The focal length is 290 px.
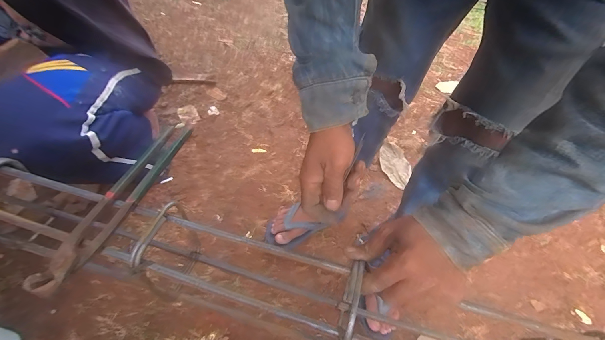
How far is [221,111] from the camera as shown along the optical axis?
1.093m

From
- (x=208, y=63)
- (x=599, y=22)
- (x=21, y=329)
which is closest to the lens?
(x=599, y=22)

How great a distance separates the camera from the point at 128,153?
0.623 m

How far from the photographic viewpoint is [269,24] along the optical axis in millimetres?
1612

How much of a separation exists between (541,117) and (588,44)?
16.9cm

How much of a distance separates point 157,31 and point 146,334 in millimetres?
1405

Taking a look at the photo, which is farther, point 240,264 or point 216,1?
point 216,1

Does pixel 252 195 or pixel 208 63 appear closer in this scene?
pixel 252 195

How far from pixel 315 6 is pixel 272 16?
62.87 inches

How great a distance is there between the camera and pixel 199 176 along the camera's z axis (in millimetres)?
880

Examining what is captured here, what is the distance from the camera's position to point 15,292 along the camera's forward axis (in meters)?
0.637

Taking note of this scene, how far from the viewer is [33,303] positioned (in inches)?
24.58

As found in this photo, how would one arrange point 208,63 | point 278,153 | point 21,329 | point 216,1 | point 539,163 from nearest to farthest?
point 539,163 → point 21,329 → point 278,153 → point 208,63 → point 216,1

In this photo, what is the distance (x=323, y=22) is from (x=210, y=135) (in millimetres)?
785

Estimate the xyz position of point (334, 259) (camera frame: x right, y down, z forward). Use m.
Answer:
(0.082, 0.231, 0.738)

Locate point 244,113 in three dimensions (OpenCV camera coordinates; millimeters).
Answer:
(-217, -213, 1076)

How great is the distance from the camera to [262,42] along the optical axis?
4.782 feet

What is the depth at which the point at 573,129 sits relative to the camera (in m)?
0.202

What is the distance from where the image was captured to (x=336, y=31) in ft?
0.961

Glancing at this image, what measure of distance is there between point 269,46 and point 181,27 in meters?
0.489

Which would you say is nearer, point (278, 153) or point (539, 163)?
point (539, 163)

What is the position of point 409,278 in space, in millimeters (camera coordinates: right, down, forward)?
(94, 96, 253)

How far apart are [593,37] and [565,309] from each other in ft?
2.189
